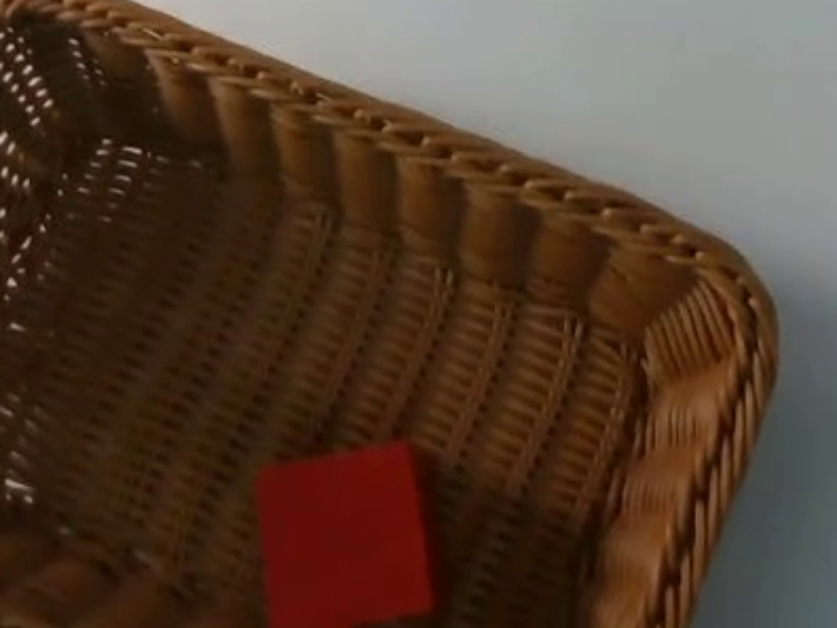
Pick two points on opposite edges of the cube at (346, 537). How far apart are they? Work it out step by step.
Physical size ≈ 6.0 cm
Edges: (258, 548), (438, 527)
Apparent size = √((438 - 258)² + (548 - 527)²) = 181 px
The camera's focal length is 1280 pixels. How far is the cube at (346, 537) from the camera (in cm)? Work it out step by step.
Distance from the camera = focal length · physical size / apparent size = 1280 · 6.0 / 181 = 42.4 cm
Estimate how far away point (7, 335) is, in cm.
50.6
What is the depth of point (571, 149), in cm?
49.6
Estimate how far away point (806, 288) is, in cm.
46.6
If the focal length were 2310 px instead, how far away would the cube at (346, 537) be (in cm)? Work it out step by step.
Distance from the camera = focal length · physical size / apparent size = 2310 · 6.0 / 181 = 76.6 cm
